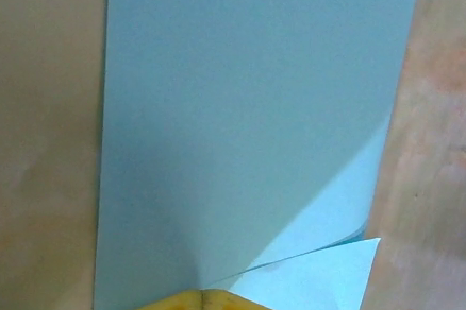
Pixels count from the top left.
<question>Tell me the sideways offset of the partly blue paper at (260, 13) relative to the end effector. I need it in centimetres. Tell me briefly.</question>
<answer>Maybe 1.1 centimeters to the right.</answer>
<question>Along the gripper frame's vertical axis, how far is the partly blue paper at (260, 13) from where the gripper points? I need it in centimetres. Tell me briefly.</question>
<answer>Should be 5.6 centimeters up.</answer>
<question>Estimate depth: the partly blue paper at (260, 13). I need it in centimetres. Tell me briefly.</question>
<answer>Somewhere near 8.7 centimeters.</answer>
